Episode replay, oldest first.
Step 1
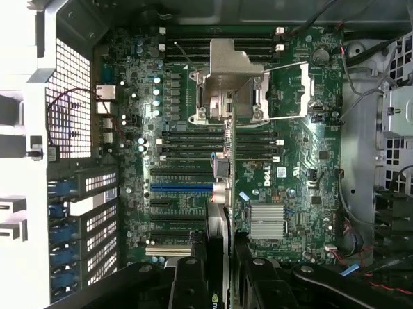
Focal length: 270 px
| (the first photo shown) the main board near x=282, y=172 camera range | 35.0 cm |
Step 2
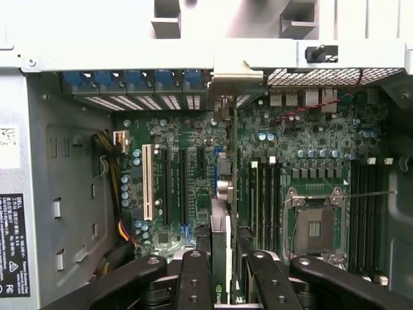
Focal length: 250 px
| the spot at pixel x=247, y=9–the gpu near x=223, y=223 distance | 27.4 cm |
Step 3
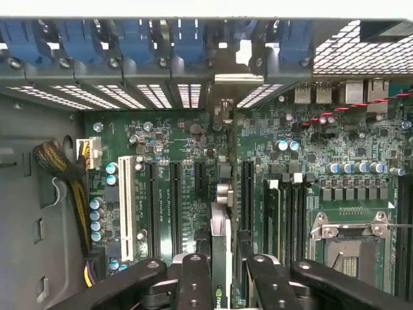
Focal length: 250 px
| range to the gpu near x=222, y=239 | 13.2 cm |
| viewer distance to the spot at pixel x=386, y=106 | 19.4 cm |
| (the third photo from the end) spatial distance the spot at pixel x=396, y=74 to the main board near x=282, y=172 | 18.4 cm |
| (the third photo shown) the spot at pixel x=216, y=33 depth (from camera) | 10.0 cm |
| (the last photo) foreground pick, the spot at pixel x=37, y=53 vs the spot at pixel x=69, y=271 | The spot at pixel x=37, y=53 |
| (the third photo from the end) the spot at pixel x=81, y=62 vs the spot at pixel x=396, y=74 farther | The spot at pixel x=396, y=74 |
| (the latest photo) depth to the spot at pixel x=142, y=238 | 21.4 cm |
